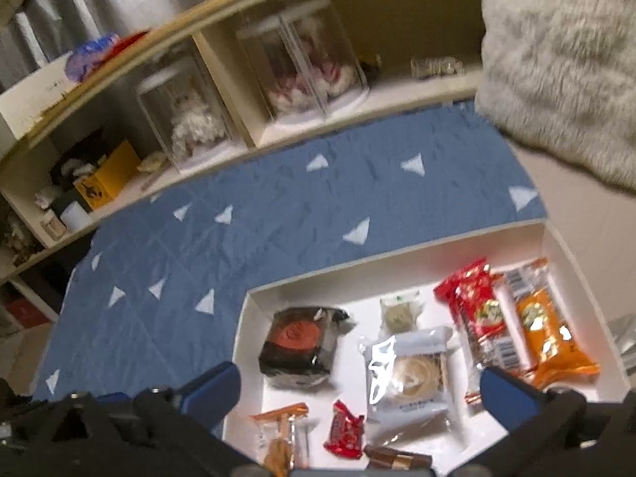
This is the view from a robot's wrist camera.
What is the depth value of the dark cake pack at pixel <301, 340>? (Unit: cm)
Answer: 34.8 cm
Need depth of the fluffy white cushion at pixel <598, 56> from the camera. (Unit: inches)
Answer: 12.2 in
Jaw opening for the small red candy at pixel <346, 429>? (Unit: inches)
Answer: 1.1 in
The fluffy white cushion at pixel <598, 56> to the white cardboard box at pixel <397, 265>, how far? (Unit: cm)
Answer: 34.7 cm
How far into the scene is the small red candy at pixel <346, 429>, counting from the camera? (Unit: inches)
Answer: 11.7 in
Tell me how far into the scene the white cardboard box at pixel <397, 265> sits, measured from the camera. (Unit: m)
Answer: 0.370 m
